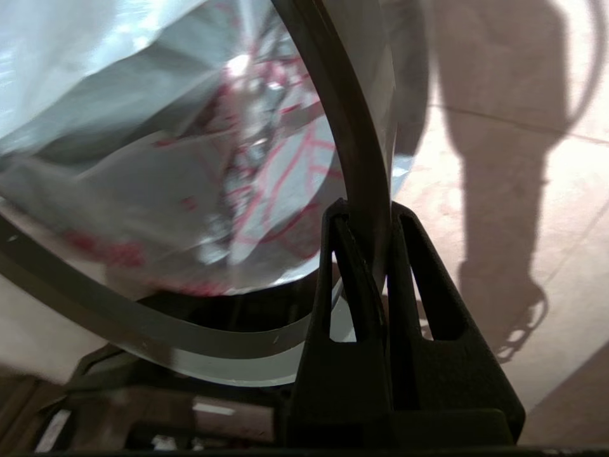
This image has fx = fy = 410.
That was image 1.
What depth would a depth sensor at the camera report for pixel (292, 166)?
9.3 inches.
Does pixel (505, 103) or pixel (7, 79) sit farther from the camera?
Pixel (505, 103).
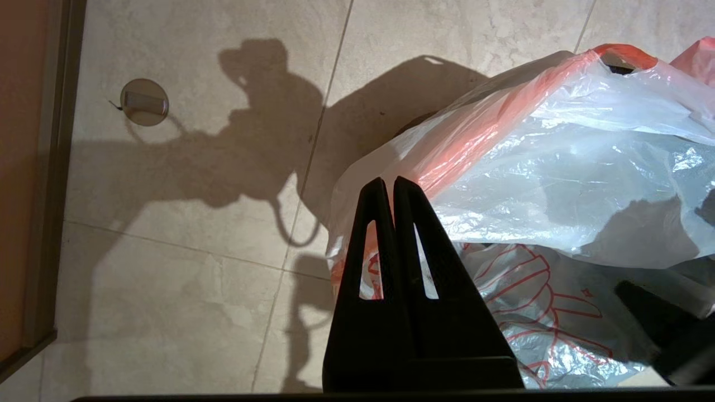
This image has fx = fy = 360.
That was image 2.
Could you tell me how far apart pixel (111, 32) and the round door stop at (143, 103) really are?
3.6 inches.
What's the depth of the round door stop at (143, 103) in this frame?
18.6 inches.
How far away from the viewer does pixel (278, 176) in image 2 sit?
19.9 inches.
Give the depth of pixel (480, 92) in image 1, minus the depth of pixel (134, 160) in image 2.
-2.6 inches.
